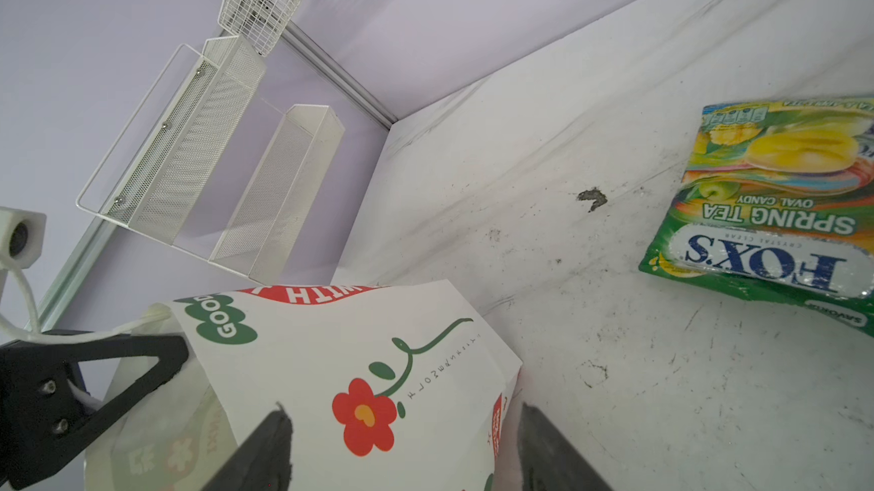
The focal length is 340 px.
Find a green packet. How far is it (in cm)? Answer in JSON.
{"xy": [775, 223], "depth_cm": 22.5}
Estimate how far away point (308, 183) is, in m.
0.614
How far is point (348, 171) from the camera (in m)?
0.814
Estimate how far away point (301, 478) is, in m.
0.148
